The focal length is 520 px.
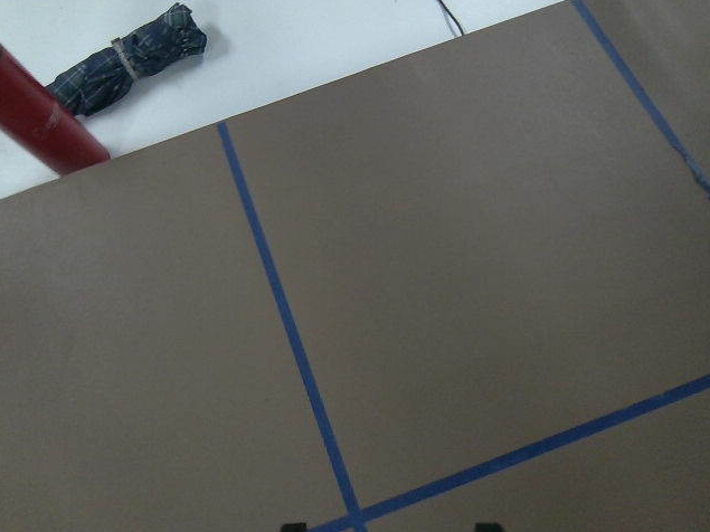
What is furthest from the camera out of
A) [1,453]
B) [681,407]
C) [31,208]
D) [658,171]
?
[31,208]

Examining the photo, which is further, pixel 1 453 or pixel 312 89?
pixel 312 89

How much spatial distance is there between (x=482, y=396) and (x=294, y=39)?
485 millimetres

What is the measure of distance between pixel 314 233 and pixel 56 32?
48.1cm

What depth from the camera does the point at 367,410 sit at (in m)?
0.436

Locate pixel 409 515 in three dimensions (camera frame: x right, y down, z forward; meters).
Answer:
(0.043, 0.197, 0.409)

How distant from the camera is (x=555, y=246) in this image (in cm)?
46.8

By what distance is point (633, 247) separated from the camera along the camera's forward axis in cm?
46.3

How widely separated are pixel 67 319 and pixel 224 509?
226 mm

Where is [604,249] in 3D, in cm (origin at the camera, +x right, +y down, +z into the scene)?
(22.3, -1.4, 46.4)

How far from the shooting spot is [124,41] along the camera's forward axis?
0.636 m

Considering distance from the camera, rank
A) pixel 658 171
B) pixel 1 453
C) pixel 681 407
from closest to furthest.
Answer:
1. pixel 681 407
2. pixel 1 453
3. pixel 658 171

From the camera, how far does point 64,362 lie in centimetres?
46.7

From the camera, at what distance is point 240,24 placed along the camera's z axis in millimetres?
659

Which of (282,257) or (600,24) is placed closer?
(282,257)

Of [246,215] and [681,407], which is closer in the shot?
[681,407]

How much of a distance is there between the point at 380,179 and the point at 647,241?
248 mm

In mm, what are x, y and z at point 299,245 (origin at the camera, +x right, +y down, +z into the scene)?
(-52, -19, 486)

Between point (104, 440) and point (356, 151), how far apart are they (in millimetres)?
347

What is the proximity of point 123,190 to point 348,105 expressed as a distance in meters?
0.241

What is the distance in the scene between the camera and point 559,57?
1.740 ft

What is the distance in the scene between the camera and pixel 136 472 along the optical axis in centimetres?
43.4

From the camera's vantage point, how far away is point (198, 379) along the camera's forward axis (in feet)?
1.489
